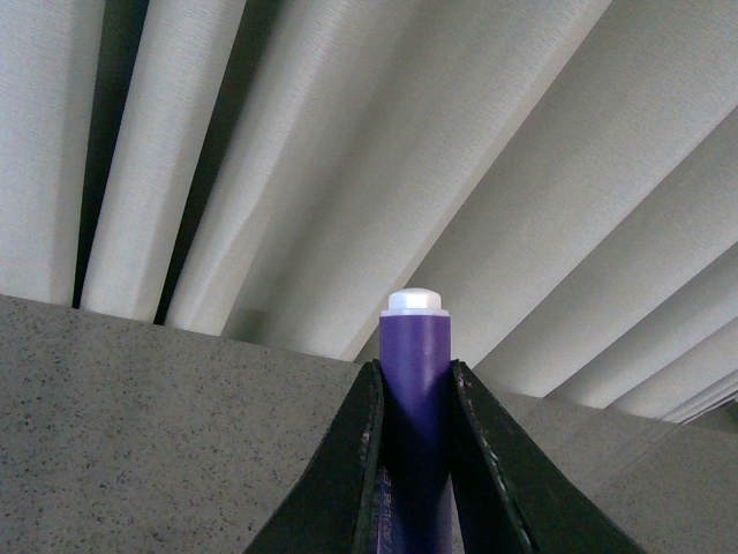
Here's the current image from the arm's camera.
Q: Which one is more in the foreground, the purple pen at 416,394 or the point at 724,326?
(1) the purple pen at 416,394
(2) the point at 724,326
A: 1
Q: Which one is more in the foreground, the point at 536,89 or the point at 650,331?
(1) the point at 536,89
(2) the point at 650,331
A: 1
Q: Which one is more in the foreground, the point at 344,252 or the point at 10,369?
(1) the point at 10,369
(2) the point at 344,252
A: 1
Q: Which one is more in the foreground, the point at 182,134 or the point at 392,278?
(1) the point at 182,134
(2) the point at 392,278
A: 1
